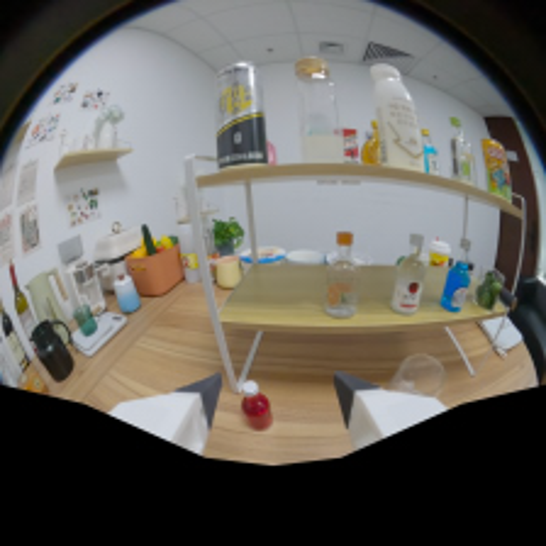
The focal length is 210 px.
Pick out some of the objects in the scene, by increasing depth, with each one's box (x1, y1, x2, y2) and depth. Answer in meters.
1. black and silver can: [217, 61, 268, 168]; 0.163 m
2. clear glass bottle: [295, 56, 344, 163]; 0.172 m
3. clear glass cup: [388, 353, 446, 397]; 0.189 m
4. clear glass bottle: [390, 234, 427, 314]; 0.207 m
5. clear glass bottle: [324, 232, 358, 317]; 0.219 m
6. clear glass bottle: [422, 129, 439, 176]; 0.219 m
7. red bottle: [241, 380, 273, 429]; 0.225 m
8. clear glass bottle: [361, 119, 380, 166]; 0.255 m
9. two-tier wooden shelf: [185, 156, 524, 392]; 0.302 m
10. orange basket: [124, 244, 185, 295]; 0.627 m
11. white bottle: [178, 224, 200, 283]; 0.725 m
12. green potted plant: [212, 217, 244, 256]; 1.419 m

